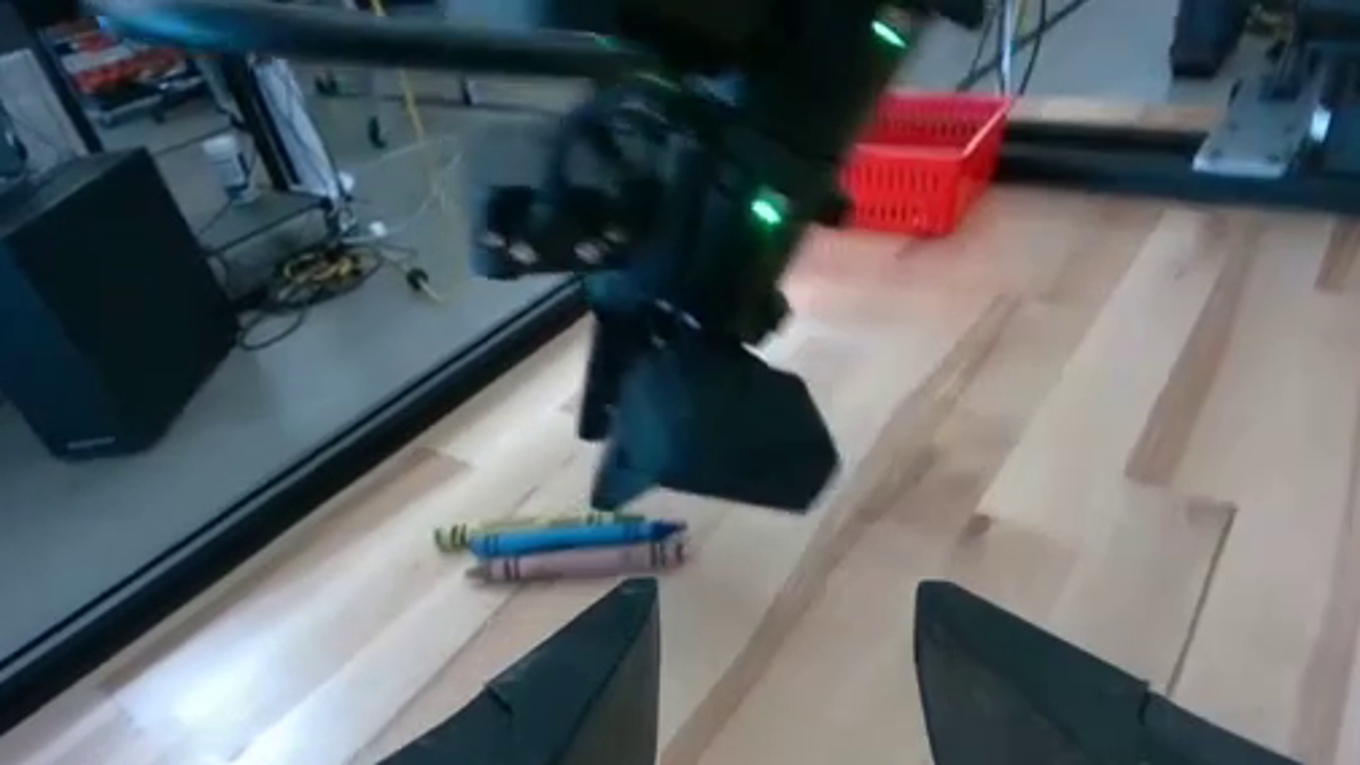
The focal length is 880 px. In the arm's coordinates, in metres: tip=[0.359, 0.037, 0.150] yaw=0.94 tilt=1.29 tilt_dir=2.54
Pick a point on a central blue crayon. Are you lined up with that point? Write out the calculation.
Central blue crayon: pixel (615, 534)
Spot straight below the gripper: below the picture
Error right in the picture ≈ -0.067 m
Error up in the picture ≈ 0.196 m
Picture right, in the arm's axes = (cos(yaw), sin(yaw)) = (cos(0.94), sin(0.94)) = (0.590, 0.808)
Picture up, in the arm's axes = (-sin(yaw), cos(yaw)) = (-0.808, 0.590)
Move = error right × picture right + error up × picture up = -0.067 × (0.590, 0.808) + 0.196 × (-0.808, 0.590) = (-0.198, 0.062) m
Goal = tip + move = (0.359, 0.037) + (-0.198, 0.062) = (0.161, 0.099) m
Length of the move = √((-0.198)² + 0.062²) = 0.207 m
Lined up (within 0.02 m)? 0.207 ≥ 0.02, so no
